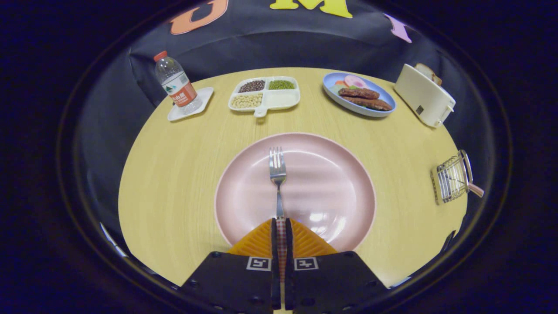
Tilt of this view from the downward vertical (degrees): 28°
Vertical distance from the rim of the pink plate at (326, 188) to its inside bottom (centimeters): 2.2 centimetres
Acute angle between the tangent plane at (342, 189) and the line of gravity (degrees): 86°
